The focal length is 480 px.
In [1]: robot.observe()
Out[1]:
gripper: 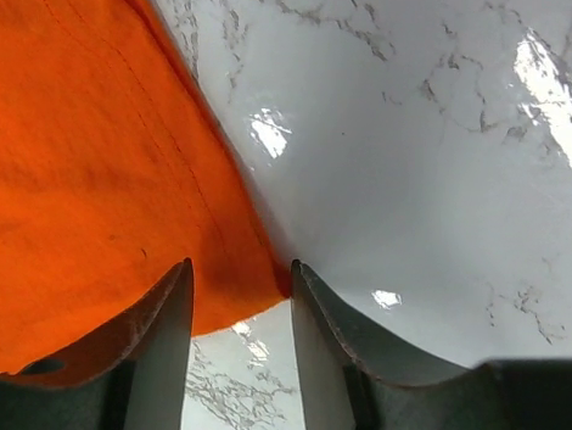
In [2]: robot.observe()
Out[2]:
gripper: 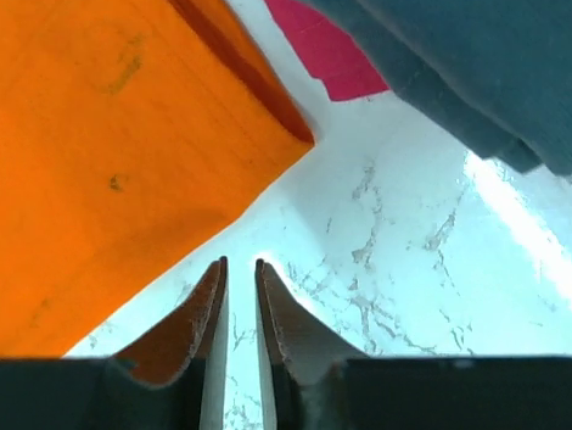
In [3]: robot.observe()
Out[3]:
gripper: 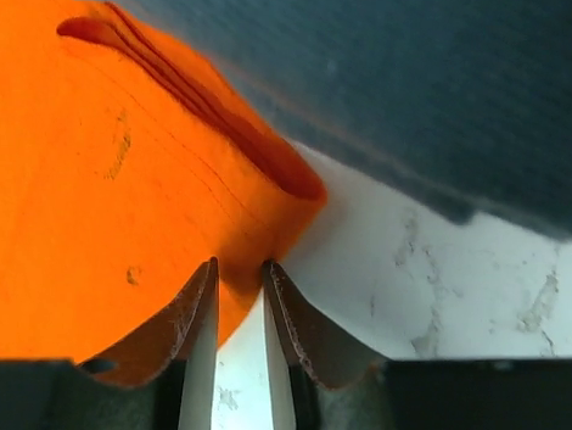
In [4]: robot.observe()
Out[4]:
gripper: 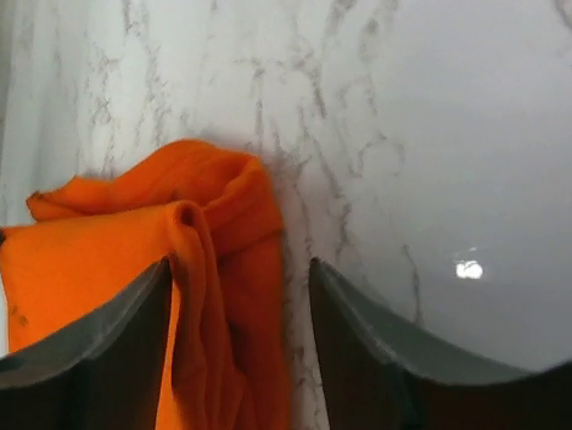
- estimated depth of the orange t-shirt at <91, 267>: 0.196 m
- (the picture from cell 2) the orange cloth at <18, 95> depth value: 0.215 m
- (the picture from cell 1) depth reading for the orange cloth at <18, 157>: 0.164 m
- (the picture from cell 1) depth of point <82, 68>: 0.142 m
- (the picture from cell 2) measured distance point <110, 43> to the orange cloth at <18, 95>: 0.056 m
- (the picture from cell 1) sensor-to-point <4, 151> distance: 0.165 m
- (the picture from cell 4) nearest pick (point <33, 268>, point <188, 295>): point <188, 295>
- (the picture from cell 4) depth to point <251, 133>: 0.180 m
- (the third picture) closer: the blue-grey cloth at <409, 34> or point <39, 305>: the blue-grey cloth at <409, 34>
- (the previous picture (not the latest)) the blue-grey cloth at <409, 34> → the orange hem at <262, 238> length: 0.069 m
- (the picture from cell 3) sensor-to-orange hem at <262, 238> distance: 0.146 m
